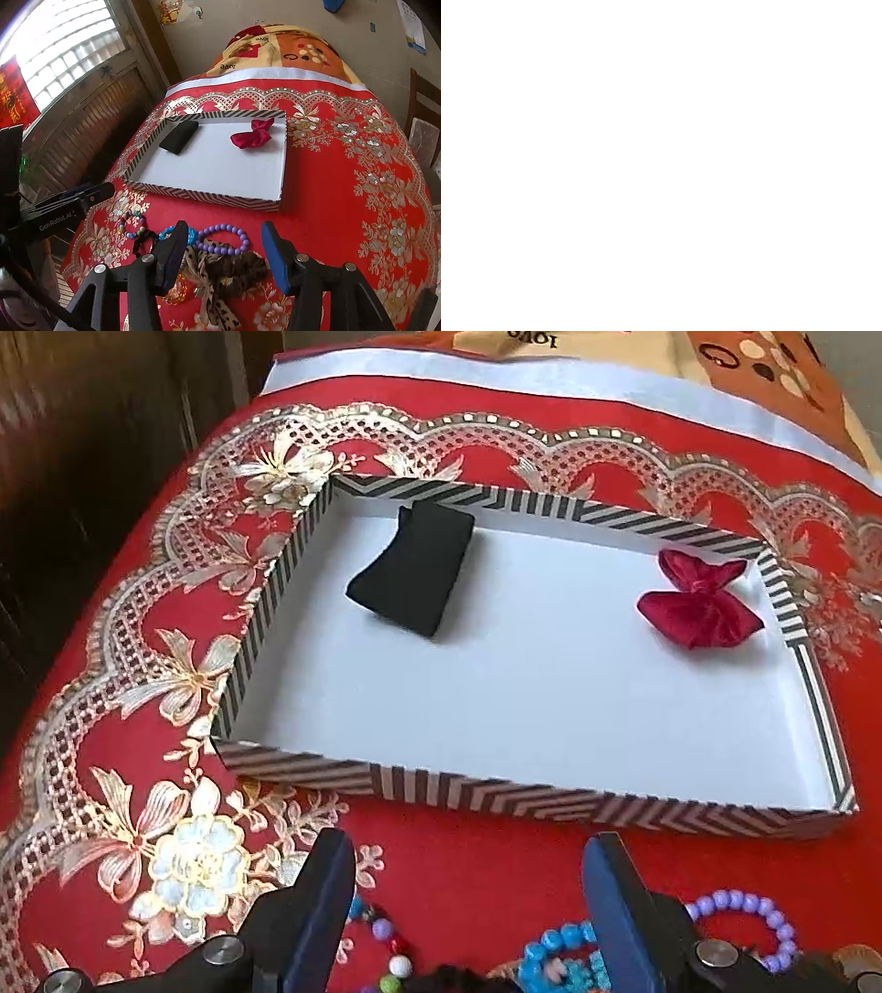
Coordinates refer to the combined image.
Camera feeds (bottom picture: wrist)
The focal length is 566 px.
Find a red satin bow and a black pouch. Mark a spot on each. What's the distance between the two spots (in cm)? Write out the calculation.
Red satin bow: pixel (697, 612), depth ≈ 33.2 cm
Black pouch: pixel (413, 568), depth ≈ 32.2 cm
Difference across the image ≈ 17.8 cm
Depth difference = 33.2 − 32.2 = 1.0 cm
Total distance = √(difference across the image² + depth difference²) = √(17.8² + 1.0²) = 17.8 cm
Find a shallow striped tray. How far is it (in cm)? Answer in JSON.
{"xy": [382, 779], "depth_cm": 24.4}
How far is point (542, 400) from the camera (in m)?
0.45
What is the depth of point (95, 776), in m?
0.26
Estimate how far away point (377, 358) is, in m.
0.45
